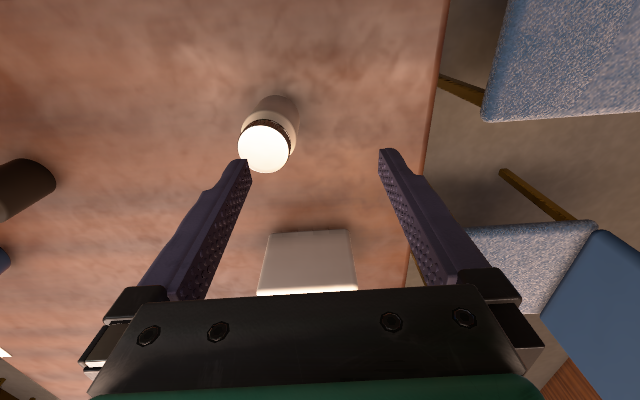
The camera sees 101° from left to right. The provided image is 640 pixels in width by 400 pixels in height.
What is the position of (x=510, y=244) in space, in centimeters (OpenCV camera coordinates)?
(60.9, 14.2, 84.2)

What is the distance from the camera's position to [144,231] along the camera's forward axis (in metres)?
0.423

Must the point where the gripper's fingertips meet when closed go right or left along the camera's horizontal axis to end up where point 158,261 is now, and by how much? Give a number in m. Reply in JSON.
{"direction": "left", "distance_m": 0.052}

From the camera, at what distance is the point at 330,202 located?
39.7 cm

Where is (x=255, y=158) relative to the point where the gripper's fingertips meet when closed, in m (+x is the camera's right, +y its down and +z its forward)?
(-0.056, -0.017, 0.077)

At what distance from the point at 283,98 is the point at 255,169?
105mm

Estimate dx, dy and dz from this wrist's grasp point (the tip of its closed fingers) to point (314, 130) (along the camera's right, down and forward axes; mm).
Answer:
(-3, -67, 170)

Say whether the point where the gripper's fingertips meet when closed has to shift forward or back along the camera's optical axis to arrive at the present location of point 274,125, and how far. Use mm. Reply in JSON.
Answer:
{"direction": "forward", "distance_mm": 67}

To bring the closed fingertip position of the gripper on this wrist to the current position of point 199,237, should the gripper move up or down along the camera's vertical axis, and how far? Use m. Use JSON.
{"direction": "down", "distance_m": 0.036}

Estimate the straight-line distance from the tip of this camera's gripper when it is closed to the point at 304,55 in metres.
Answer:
0.186

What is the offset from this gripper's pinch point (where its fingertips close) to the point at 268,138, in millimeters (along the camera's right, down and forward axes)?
(-42, -33, 67)

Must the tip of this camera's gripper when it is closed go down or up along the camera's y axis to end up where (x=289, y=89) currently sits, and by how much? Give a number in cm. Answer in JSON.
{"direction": "up", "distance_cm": 10.8}

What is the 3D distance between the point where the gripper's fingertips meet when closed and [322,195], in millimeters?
224

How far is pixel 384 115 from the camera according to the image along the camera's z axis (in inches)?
12.91

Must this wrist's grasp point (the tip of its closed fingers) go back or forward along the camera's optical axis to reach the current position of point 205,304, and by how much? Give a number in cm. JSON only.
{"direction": "back", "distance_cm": 10.4}

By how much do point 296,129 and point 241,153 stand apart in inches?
2.61

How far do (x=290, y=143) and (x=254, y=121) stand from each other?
38mm

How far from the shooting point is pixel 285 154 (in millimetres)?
242

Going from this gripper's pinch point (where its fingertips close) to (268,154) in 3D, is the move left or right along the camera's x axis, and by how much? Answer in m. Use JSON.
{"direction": "left", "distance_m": 0.043}

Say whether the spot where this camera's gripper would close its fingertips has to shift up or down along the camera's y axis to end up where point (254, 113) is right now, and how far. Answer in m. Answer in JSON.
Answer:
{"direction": "up", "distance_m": 0.061}
